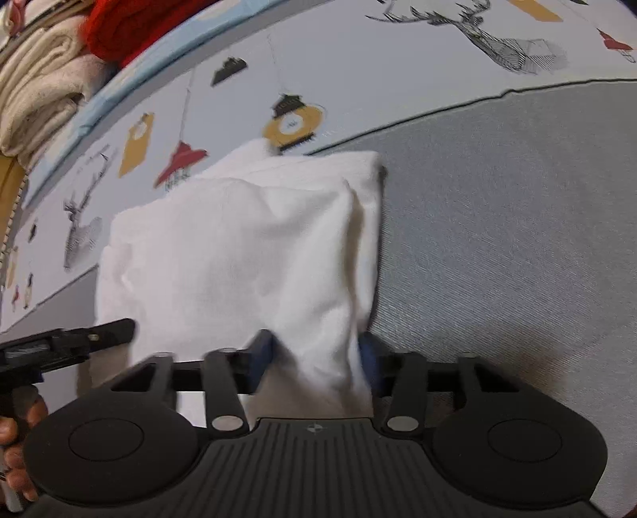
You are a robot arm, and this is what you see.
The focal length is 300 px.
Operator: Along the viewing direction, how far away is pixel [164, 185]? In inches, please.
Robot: 11.5 inches
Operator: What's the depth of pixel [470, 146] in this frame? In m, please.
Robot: 0.184 meters
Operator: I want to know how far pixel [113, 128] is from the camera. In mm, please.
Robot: 426 millimeters
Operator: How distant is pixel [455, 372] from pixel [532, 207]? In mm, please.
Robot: 146 millimeters
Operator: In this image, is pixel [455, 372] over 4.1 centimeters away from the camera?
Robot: yes
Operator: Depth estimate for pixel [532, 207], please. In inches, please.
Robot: 6.1 inches
